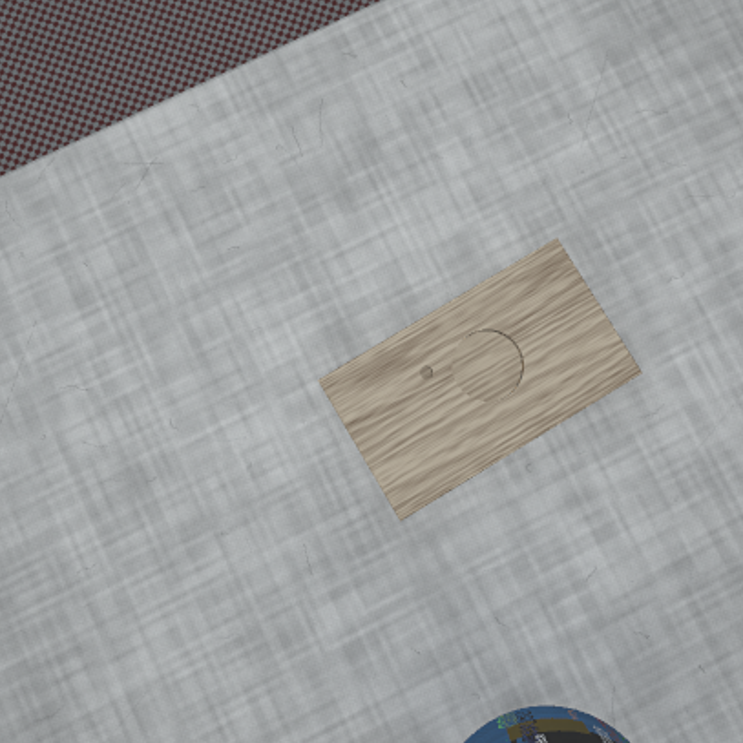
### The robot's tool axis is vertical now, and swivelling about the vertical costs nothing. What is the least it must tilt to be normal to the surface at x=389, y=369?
0 degrees.

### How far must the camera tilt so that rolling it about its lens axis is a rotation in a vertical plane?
87 degrees.

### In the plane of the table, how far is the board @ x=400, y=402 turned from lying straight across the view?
31 degrees.

